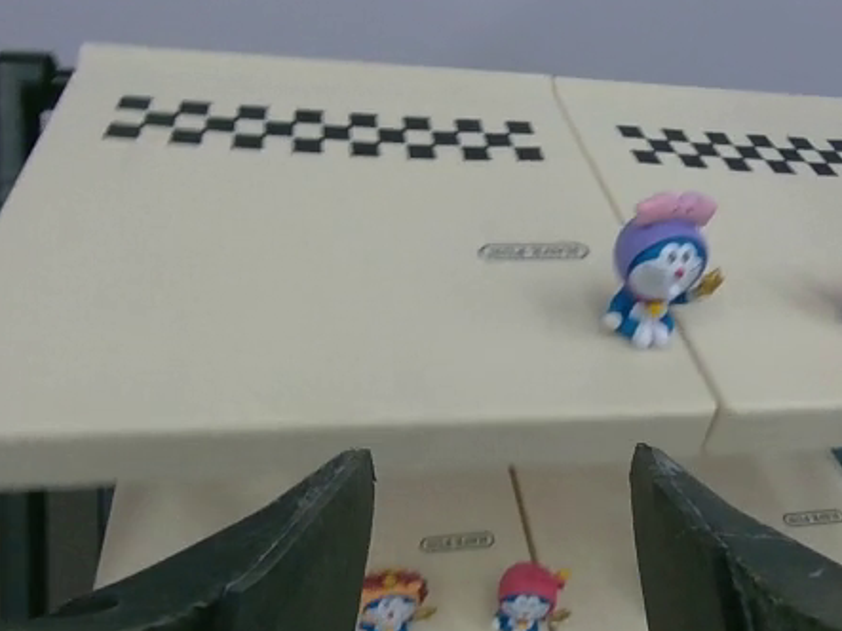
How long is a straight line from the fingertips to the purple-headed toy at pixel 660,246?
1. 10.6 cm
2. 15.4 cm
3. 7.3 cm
1
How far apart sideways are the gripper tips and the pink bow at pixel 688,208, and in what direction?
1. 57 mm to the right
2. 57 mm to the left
1
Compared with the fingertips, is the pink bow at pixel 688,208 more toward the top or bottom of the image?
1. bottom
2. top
2
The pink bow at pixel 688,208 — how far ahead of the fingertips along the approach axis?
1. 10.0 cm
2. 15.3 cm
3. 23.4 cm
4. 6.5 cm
1
